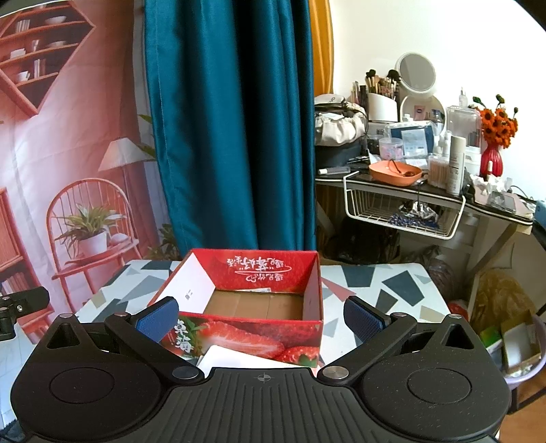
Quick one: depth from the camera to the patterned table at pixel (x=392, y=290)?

Approx. 59.9 cm.

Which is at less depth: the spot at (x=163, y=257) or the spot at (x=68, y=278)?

The spot at (x=68, y=278).

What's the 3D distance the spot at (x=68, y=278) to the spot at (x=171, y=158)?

Approx. 78.1 cm.

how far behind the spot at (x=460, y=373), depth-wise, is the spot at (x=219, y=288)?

Approx. 59.8 cm.

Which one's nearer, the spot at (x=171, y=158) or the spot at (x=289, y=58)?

The spot at (x=289, y=58).

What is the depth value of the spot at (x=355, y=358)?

Approx. 6.1 cm.

